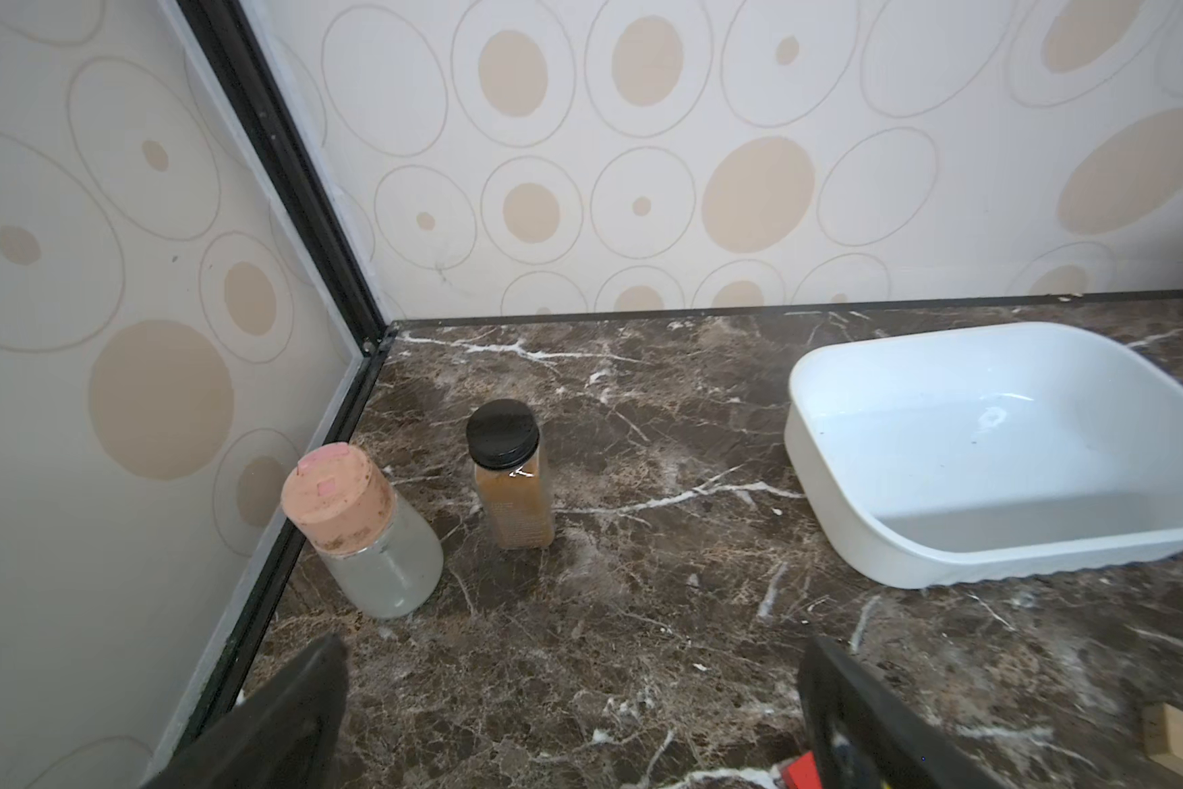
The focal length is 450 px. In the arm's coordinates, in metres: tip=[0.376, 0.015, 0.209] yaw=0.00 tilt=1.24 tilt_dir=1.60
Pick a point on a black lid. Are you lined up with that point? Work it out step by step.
Black lid: pixel (504, 434)
Spot straight below the gripper: (607, 788)
Offset right in the picture ≈ -0.049 m
Offset up in the picture ≈ 0.141 m
Picture right, in the arm's axes = (cos(yaw), sin(yaw)) = (cos(0.00), sin(0.00)) = (1.000, 0.000)
Picture up, in the arm's axes = (-sin(yaw), cos(yaw)) = (0.000, 1.000)
Move = offset right · picture right + offset up · picture up = -0.049 · (1.000, 0.000) + 0.141 · (0.000, 1.000) = (-0.049, 0.141) m
Goal = tip + move = (0.376, 0.015) + (-0.049, 0.141) = (0.327, 0.156) m
Distance to move = √((-0.049)² + 0.141²) = 0.149 m
Lined up (within 0.02 m)? 0.149 ≥ 0.02, so no
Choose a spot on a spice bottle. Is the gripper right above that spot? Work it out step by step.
Spice bottle: pixel (512, 479)
Spot straight below the gripper: (607, 788)
Offset right in the picture ≈ -0.047 m
Offset up in the picture ≈ 0.126 m
Picture right, in the arm's axes = (cos(yaw), sin(yaw)) = (cos(0.00), sin(0.00)) = (1.000, 0.000)
Picture up, in the arm's axes = (-sin(yaw), cos(yaw)) = (0.000, 1.000)
Move = offset right · picture right + offset up · picture up = -0.047 · (1.000, 0.000) + 0.126 · (0.000, 1.000) = (-0.047, 0.126) m
Goal = tip + move = (0.376, 0.015) + (-0.047, 0.126) = (0.329, 0.141) m
Distance to move = √((-0.047)² + 0.126²) = 0.134 m
Lined up (within 0.02 m)? 0.134 ≥ 0.02, so no
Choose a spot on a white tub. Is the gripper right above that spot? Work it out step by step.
White tub: pixel (993, 451)
Spot straight below the gripper: (607, 788)
Offset right in the picture ≈ 0.305 m
Offset up in the picture ≈ 0.187 m
Picture right, in the arm's axes = (cos(yaw), sin(yaw)) = (cos(0.00), sin(0.00)) = (1.000, 0.000)
Picture up, in the arm's axes = (-sin(yaw), cos(yaw)) = (0.000, 1.000)
Move = offset right · picture right + offset up · picture up = 0.305 · (1.000, 0.000) + 0.187 · (0.000, 1.000) = (0.305, 0.187) m
Goal = tip + move = (0.376, 0.015) + (0.305, 0.187) = (0.681, 0.202) m
Distance to move = √(0.305² + 0.187²) = 0.358 m
Lined up (within 0.02 m)? 0.358 ≥ 0.02, so no
